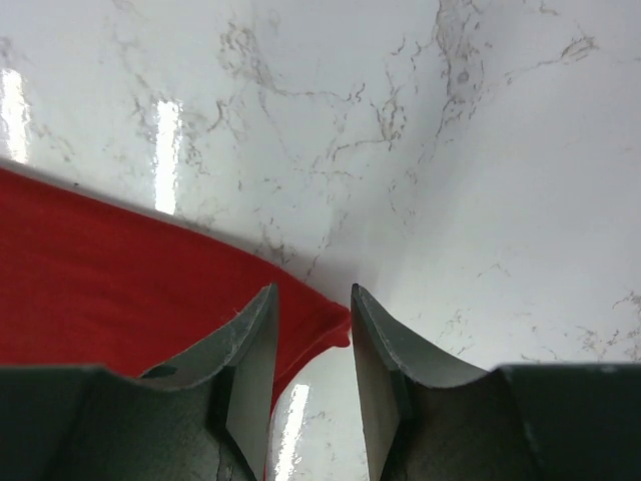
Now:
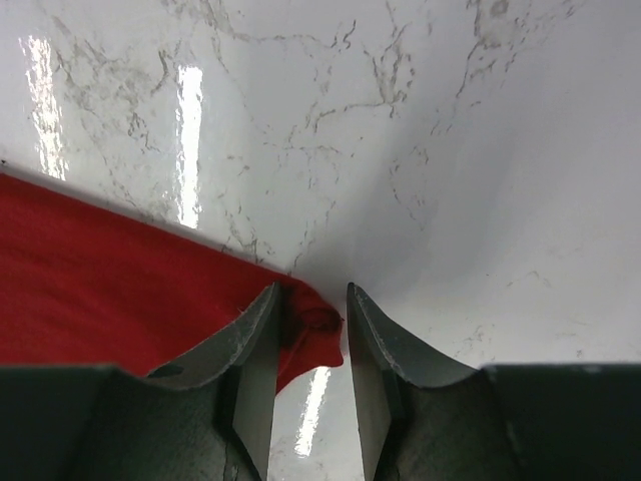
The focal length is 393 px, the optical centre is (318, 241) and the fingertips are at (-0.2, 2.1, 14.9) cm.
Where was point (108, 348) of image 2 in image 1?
[150, 340]
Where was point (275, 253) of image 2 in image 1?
[299, 254]
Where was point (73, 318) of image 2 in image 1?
[123, 314]
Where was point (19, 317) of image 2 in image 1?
[70, 316]
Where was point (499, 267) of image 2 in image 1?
[470, 261]
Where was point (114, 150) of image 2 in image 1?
[172, 175]
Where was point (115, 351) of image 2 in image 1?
[156, 343]
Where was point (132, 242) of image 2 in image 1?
[182, 247]
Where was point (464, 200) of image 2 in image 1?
[443, 211]
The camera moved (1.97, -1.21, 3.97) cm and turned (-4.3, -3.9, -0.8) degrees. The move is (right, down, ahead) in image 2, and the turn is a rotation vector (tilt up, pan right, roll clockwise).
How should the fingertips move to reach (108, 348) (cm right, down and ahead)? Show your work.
Same point in image 1: (150, 340)
Lens distortion: small
Corrected for the turn = (150, 340) rotated by (4.3, 3.9, 0.8) degrees = (182, 305)
Disparity in x = 182 - 108 = 74 px
Pixels from centre = 182 - 318 = -136 px
Depth = (focal length · move right - pixels from centre · move ahead) / disparity = (393 · 1.97 - (-136) · 3.97) / 74 = (774.21 - (-539.92)) / 74 = 1314.13 / 74 = 17.8 cm
Right of the camera ≈ -9.7 cm
Down from the camera ≈ 4.9 cm
Offset = (right, down, depth) - fingertips = (-9.7, 4.9, 17.8) - (-0.2, 2.1, 14.9) = (-9.5, 2.8, 2.9) cm
Would the fingertips close on that exact spot? no
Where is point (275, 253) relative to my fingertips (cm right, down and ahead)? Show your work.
Same point in image 1: (299, 254)
Lens distortion: small
Corrected for the turn = (299, 254) rotated by (4.3, 3.9, 0.8) degrees = (326, 224)
Disparity in x = 326 - 275 = 51 px
Pixels from centre = 326 - 318 = 8 px
Depth = (focal length · move right - pixels from centre · move ahead) / disparity = (393 · 1.97 - 8 · 3.97) / 51 = (774.21 - 31.76) / 51 = 742.45 / 51 = 14.6 cm
Right of the camera = (x - centre x) · depth / focal length = (275 - 318) · 14.6 / 393 = -1.6 cm
Down from the camera = (y - centre y) · depth / focal length = (253 - 241) · 14.6 / 393 = 0.4 cm
Offset = (right, down, depth) - fingertips = (-1.6, 0.4, 14.6) - (-0.2, 2.1, 14.9) = (-1.4, -1.7, -0.3) cm
Would the fingertips close on that exact spot? maybe
